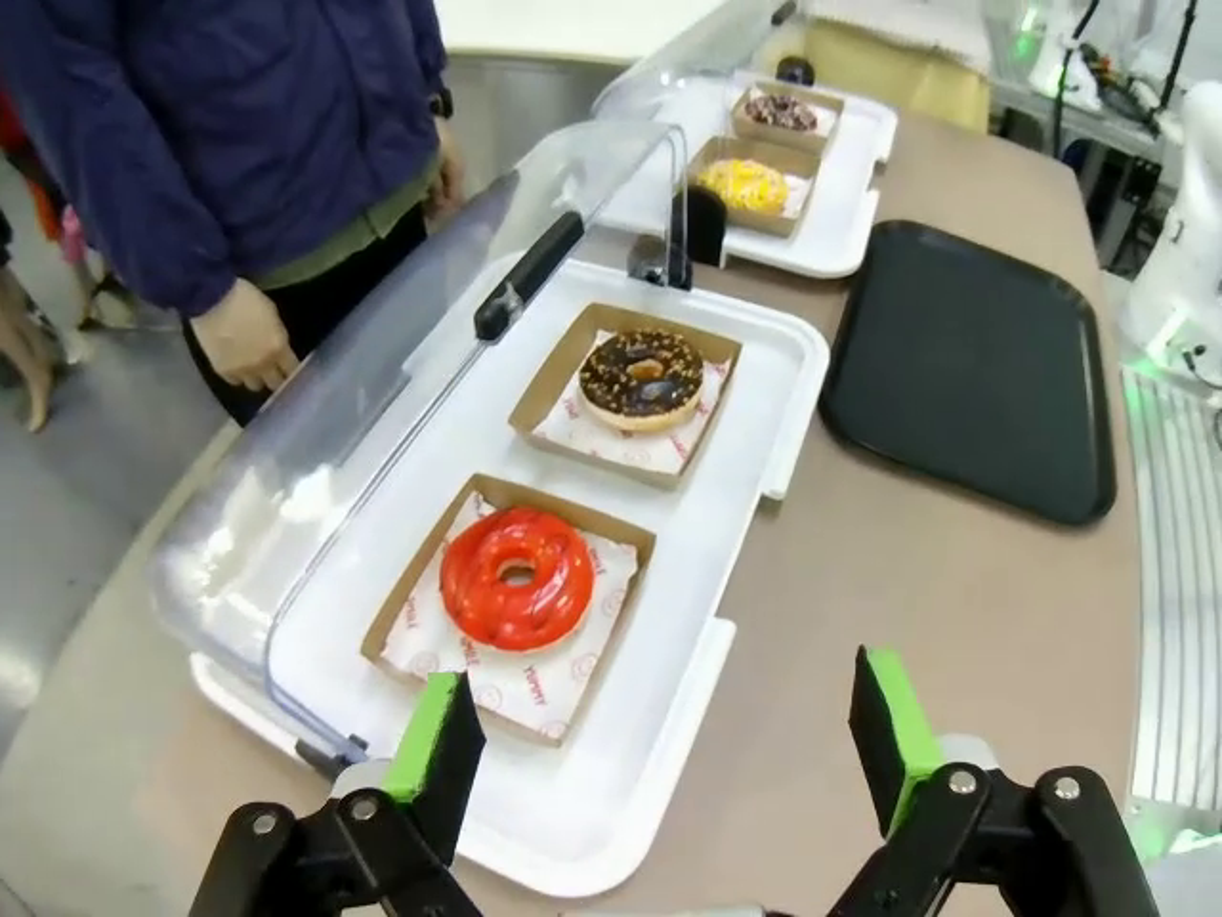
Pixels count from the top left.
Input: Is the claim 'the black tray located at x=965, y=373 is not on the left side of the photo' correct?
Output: yes
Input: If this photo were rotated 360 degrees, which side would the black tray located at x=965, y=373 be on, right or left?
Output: right
